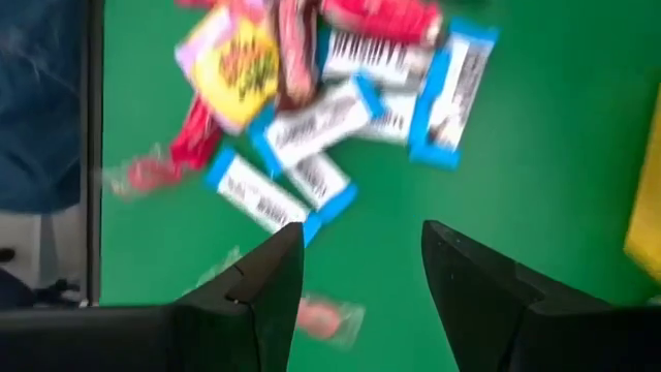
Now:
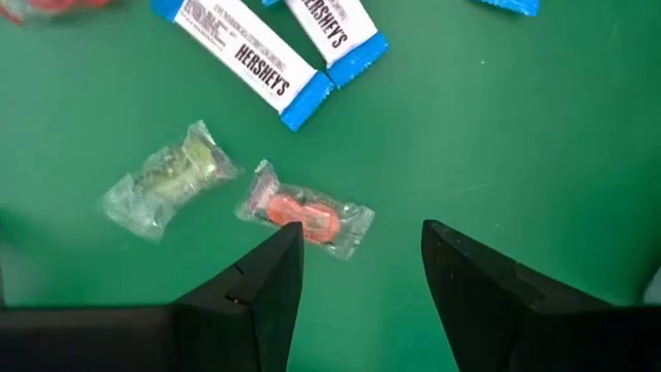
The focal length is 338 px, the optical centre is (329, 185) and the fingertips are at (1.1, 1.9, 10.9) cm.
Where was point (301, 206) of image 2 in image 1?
[309, 306]
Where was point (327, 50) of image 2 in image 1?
[315, 200]
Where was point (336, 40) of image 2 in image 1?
[320, 194]
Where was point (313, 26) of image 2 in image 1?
[304, 186]
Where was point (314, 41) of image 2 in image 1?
[306, 195]
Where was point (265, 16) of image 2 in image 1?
[273, 181]
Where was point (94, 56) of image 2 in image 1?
[169, 215]
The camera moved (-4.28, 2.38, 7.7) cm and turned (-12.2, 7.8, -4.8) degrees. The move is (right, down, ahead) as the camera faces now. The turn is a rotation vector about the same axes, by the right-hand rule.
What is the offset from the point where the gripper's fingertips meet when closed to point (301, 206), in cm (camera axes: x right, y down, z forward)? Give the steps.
Match in image 1: (309, 306)
Lens distortion: small
With the camera's turn undone = (309, 306) rotated by (12.2, -7.8, 4.8) degrees = (257, 227)
Shift in x = 257 - 301 = -44 px
Pixels from centre = 257 - 329 = -72 px
Depth = (focal length × move right - pixels from centre × move ahead) / shift = (338 × (-4.28) - (-72) × 7.7) / (-44) = (-1446.64 - (-554.4)) / (-44) = -892.24 / (-44) = 20.3 cm
Right of the camera = (x - centre x) × depth / focal length = (301 - 329) × 20.3 / 338 = -1.7 cm
Down from the camera = (y - centre y) × depth / focal length = (206 - 185) × 20.3 / 338 = 1.3 cm
From the fingertips = (right, down, depth) - fingertips = (-1.7, 1.3, 20.3) - (1.1, 1.9, 10.9) = (-2.8, -0.6, 9.4) cm
Between the fingers? no
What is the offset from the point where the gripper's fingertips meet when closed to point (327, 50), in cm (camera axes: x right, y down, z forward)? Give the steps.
Match in image 1: (315, 200)
Lens distortion: small
With the camera's turn undone = (315, 200) rotated by (12.2, -7.8, 4.8) degrees = (270, 124)
Shift in y = 124 - 50 = 74 px
Pixels from centre = 124 - 185 = -61 px
Depth = (focal length × move down - pixels from centre × move ahead) / shift = (338 × 2.38 - (-61) × 7.7) / 74 = (804.44 - (-469.7)) / 74 = 1274.14 / 74 = 17.2 cm
Right of the camera = (x - centre x) × depth / focal length = (327 - 329) × 17.2 / 338 = -0.1 cm
Down from the camera = (y - centre y) × depth / focal length = (50 - 185) × 17.2 / 338 = -6.9 cm
From the fingertips = (right, down, depth) - fingertips = (-0.1, -6.9, 17.2) - (1.1, 1.9, 10.9) = (-1.2, -8.8, 6.3) cm
Between the fingers? no
